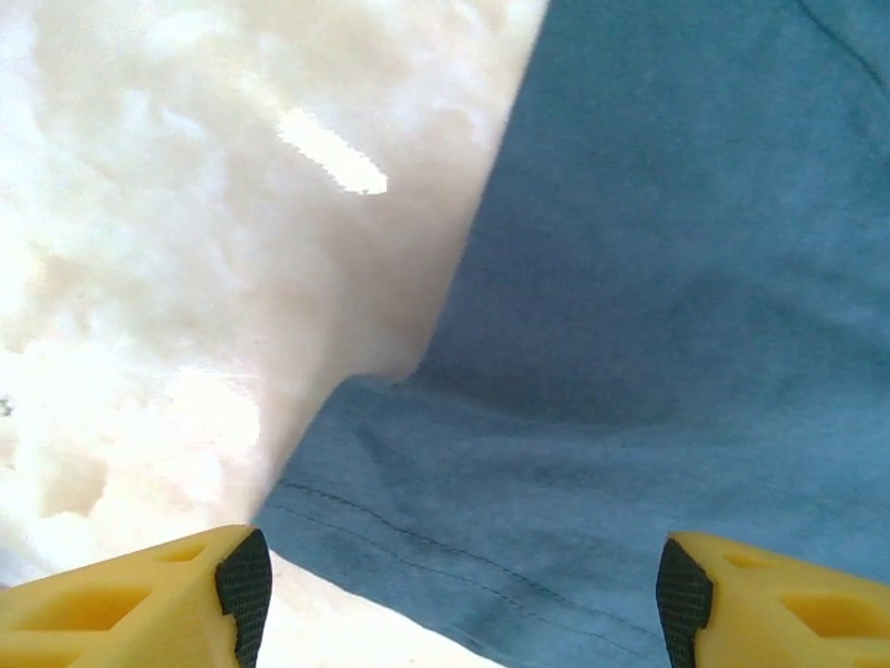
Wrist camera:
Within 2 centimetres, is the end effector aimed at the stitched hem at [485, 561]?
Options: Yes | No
No
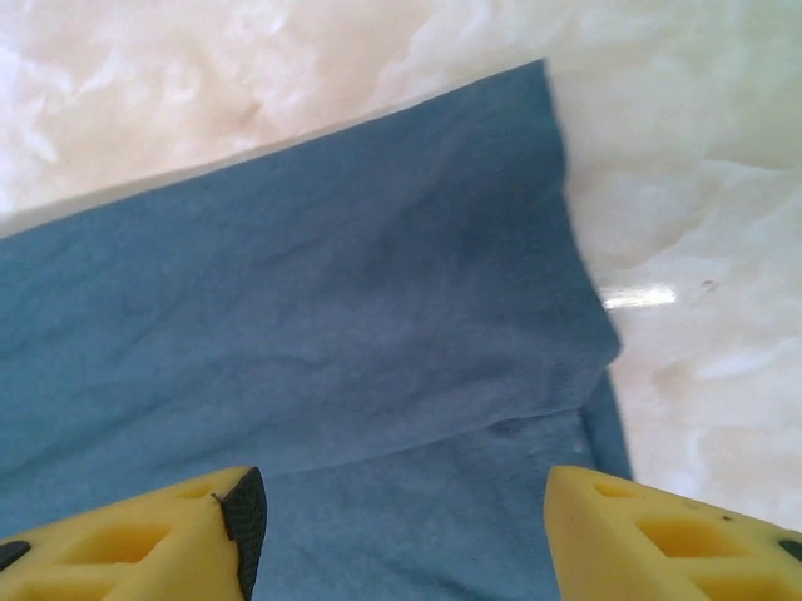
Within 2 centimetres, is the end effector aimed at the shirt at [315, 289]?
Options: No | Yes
No
